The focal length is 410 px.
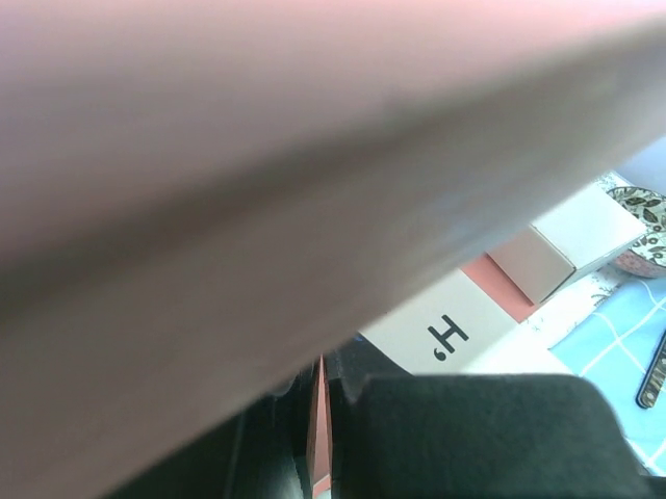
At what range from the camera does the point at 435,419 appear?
31 mm

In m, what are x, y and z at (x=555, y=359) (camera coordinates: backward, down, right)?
(-0.150, 0.039, 0.086)

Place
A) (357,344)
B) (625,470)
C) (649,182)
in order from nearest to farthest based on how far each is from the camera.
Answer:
(625,470)
(357,344)
(649,182)

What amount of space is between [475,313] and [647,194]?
46.4 cm

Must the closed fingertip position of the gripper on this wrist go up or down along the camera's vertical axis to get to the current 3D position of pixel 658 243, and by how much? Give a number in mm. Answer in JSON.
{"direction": "up", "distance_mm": 29}

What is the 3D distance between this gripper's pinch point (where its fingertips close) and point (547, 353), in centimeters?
8.7

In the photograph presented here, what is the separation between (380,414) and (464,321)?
133mm

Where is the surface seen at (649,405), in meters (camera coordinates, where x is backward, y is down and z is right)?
(-0.370, 0.140, 0.299)

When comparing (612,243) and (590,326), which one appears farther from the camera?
(590,326)

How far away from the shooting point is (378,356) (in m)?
0.089

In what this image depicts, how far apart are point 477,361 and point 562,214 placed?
9.4 centimetres

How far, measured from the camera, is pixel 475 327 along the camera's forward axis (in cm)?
15.3

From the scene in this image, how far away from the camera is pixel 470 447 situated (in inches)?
1.18

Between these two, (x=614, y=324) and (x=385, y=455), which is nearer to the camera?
(x=385, y=455)

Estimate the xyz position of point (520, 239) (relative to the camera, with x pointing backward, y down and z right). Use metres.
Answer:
(-0.194, -0.007, 0.093)

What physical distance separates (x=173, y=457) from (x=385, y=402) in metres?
0.017

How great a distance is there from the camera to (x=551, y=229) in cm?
18.6

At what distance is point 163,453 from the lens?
1.22 inches

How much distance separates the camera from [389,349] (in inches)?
5.72

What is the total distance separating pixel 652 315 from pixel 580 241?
0.346 metres

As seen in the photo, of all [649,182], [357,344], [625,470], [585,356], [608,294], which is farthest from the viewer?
[649,182]

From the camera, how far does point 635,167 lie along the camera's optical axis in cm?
58.9

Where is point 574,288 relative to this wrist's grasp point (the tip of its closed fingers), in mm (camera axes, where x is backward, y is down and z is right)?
(-304, 22, 282)

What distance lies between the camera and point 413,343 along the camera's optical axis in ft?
0.483

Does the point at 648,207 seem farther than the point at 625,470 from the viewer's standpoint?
Yes

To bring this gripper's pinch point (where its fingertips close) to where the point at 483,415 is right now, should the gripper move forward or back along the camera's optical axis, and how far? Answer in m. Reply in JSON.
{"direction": "back", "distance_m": 0.118}

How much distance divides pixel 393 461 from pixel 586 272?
0.201 metres
